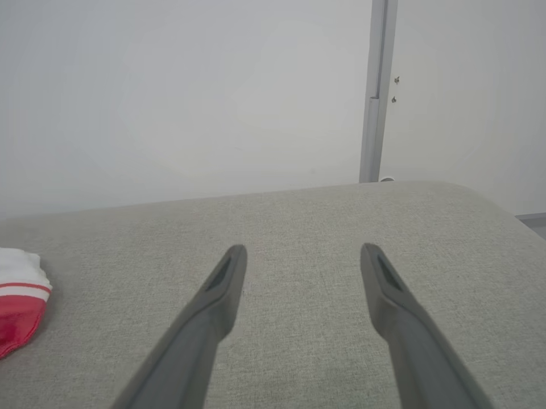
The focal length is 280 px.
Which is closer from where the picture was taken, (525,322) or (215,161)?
(525,322)

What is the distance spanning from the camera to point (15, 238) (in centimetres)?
36.7

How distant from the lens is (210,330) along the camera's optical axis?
0.076 metres

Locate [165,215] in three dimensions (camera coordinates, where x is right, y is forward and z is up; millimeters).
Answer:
(-141, 385, -14)

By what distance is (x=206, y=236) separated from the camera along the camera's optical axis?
0.327 metres

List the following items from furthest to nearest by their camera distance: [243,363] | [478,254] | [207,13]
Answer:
[207,13], [478,254], [243,363]

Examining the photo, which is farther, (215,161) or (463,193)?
(215,161)

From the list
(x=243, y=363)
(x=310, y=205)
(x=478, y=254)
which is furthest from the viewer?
(x=310, y=205)

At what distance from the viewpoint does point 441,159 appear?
66.3cm

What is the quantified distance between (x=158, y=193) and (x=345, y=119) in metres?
0.410

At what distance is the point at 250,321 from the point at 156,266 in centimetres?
11.9

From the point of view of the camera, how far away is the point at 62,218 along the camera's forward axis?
41.0 cm

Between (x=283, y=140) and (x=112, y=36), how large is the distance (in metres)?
0.328

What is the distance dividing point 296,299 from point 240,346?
5.8 cm

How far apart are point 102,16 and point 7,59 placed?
0.172 metres

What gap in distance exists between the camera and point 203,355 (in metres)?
0.070

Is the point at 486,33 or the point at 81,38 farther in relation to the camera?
the point at 486,33

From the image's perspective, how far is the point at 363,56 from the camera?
1.657ft

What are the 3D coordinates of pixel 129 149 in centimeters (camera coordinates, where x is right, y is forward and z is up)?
(-26.8, 54.8, 10.4)

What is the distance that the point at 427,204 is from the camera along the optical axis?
368 millimetres

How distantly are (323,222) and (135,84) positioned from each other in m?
0.406

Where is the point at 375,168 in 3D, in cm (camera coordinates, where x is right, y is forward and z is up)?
(24.4, 65.1, 8.4)

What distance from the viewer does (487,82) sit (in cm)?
57.9
